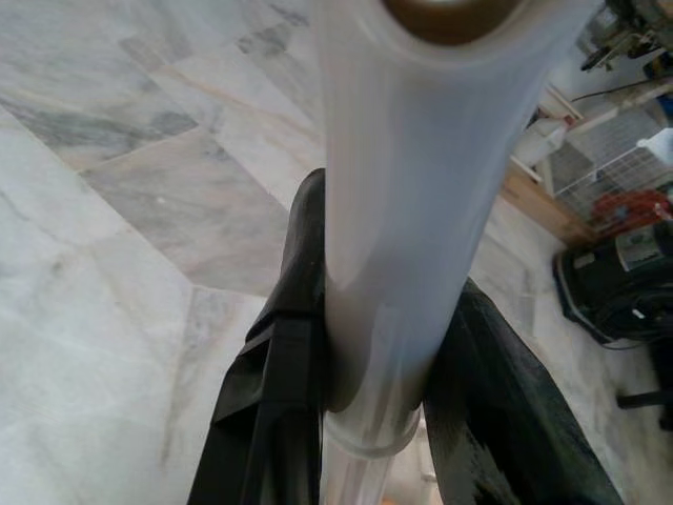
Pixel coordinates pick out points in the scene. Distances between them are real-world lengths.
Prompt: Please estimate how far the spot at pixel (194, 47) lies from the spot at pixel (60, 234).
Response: about 0.630 meters

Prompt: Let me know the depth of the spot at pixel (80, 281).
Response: about 0.735 meters

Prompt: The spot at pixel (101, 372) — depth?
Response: about 0.692 meters

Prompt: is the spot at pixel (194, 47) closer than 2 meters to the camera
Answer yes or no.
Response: yes

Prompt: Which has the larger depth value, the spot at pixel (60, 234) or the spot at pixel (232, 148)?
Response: the spot at pixel (232, 148)

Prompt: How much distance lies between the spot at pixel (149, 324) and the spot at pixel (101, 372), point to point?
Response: about 0.110 meters

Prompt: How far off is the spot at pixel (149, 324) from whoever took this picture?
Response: about 0.766 meters

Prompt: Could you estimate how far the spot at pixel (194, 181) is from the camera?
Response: about 0.941 meters

